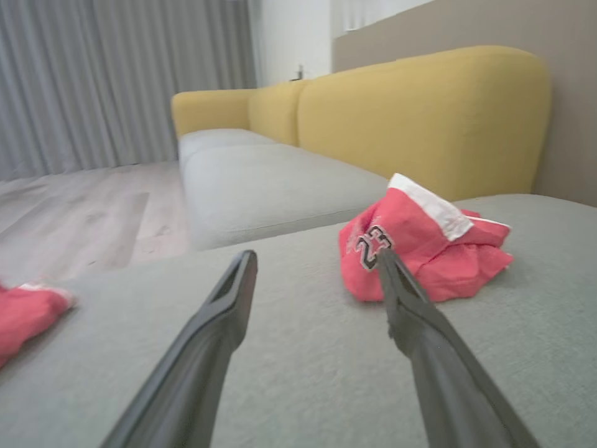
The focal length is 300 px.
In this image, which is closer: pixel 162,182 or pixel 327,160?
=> pixel 327,160
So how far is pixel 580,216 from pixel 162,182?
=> 253.7 centimeters
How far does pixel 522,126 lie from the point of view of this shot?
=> 71.5 centimeters
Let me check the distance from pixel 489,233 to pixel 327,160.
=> 86.5 centimeters
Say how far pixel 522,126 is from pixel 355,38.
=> 114.9 centimeters
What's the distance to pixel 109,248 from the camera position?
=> 138.5 centimeters
